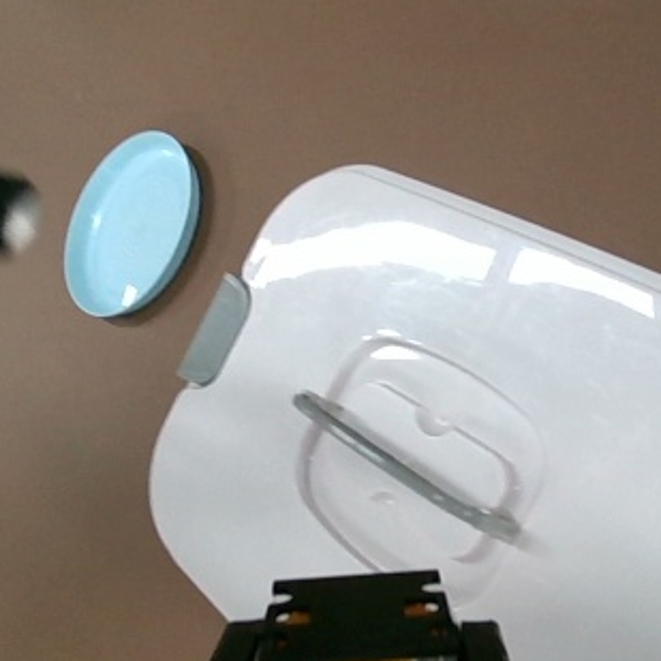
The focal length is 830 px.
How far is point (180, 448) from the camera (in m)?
0.452
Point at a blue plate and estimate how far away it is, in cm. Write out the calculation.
Position in the image: (135, 221)
Edges: (89, 313), (175, 141)
Size in the image = √((175 - 89)² + (313 - 141)²) = 192 px
Actual size ≈ 18.2 cm
Depth = focal length × actual size / size in the image = 830 × 18.2 / 192 = 78.7 cm
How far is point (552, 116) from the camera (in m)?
0.559
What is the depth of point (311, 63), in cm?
71.1
